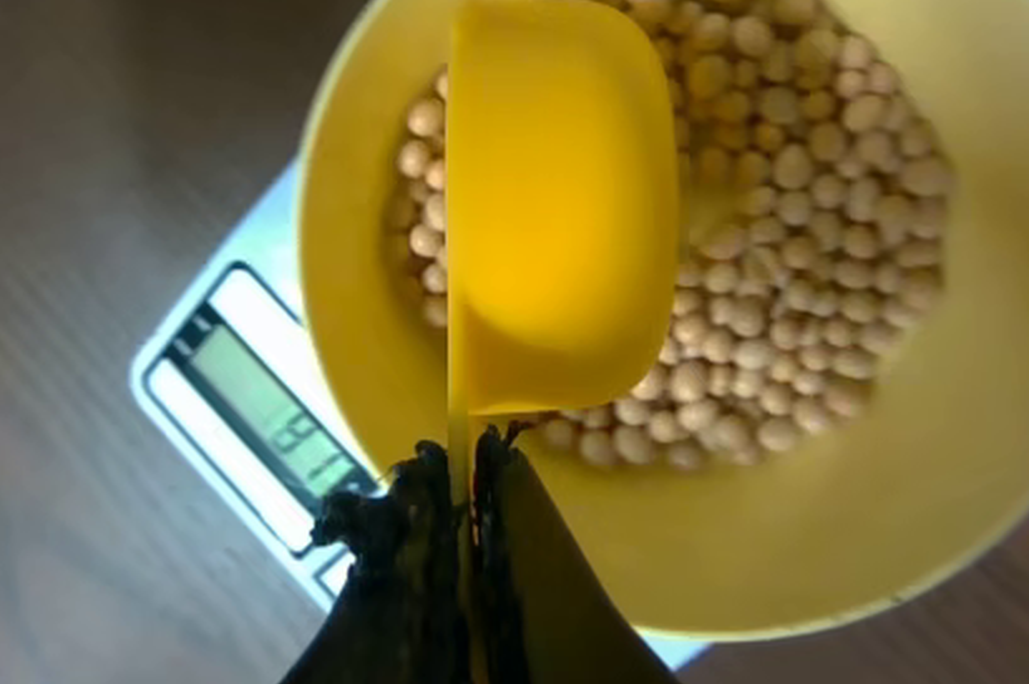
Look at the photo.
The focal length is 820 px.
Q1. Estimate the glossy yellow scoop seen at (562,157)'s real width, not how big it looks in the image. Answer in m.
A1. Roughly 0.030 m

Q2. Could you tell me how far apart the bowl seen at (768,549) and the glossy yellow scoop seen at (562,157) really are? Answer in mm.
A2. Roughly 82 mm

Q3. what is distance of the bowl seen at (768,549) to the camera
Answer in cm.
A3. Roughly 13.6 cm

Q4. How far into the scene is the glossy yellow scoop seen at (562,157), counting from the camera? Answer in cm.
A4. Roughly 10.0 cm

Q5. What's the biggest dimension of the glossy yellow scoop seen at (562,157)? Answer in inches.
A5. Roughly 2.1 in

